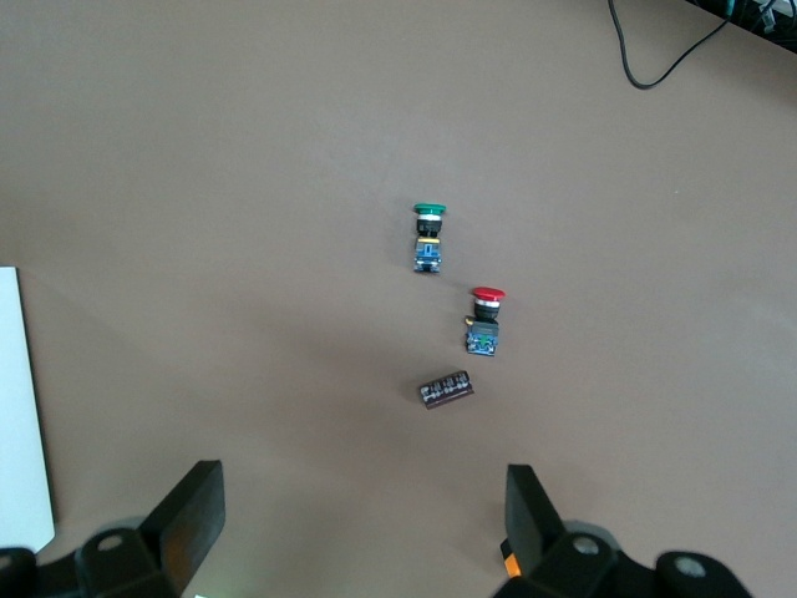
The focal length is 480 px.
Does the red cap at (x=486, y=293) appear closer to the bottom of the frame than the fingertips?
no
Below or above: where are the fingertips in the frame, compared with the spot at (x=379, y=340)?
below
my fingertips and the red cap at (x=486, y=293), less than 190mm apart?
no
